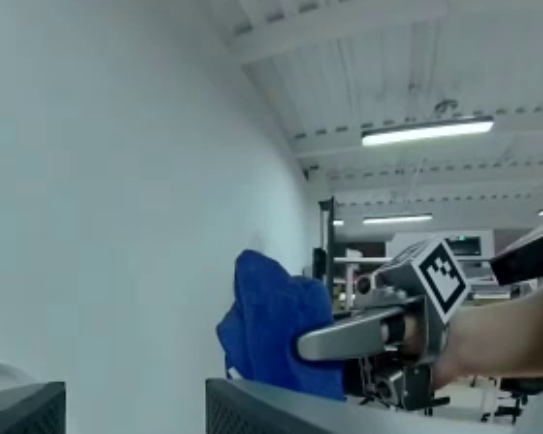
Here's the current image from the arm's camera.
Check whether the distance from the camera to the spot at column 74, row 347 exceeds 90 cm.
no

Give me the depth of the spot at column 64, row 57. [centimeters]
approximately 54.2 cm

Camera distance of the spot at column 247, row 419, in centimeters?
approximately 8.8 cm

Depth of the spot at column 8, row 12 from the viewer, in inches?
approximately 15.4 in

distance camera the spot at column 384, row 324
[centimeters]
approximately 28.0 cm

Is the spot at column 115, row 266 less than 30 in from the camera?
yes

